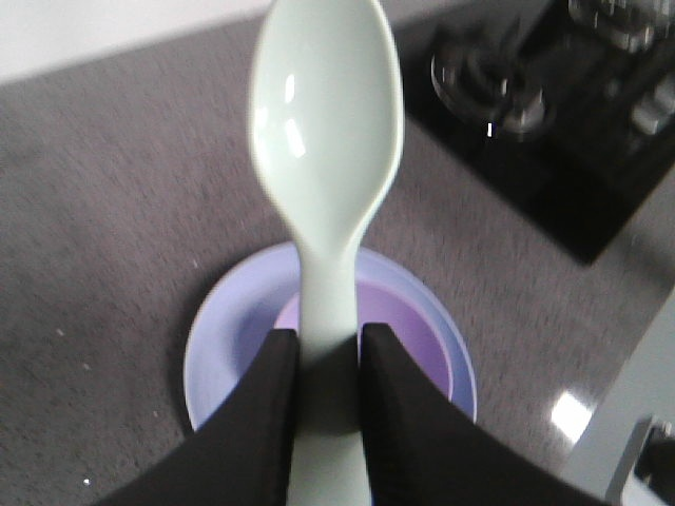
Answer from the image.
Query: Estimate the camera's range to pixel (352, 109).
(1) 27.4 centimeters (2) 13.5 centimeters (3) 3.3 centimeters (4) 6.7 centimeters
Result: 2
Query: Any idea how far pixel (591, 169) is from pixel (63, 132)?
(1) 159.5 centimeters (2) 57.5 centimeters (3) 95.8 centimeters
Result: 2
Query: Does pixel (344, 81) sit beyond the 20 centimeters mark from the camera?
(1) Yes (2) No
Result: 2
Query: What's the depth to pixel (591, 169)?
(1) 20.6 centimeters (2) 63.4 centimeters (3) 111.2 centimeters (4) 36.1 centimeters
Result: 2
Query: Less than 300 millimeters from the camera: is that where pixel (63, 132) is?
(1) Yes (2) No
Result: 2
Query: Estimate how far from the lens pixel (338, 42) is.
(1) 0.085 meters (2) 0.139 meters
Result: 2
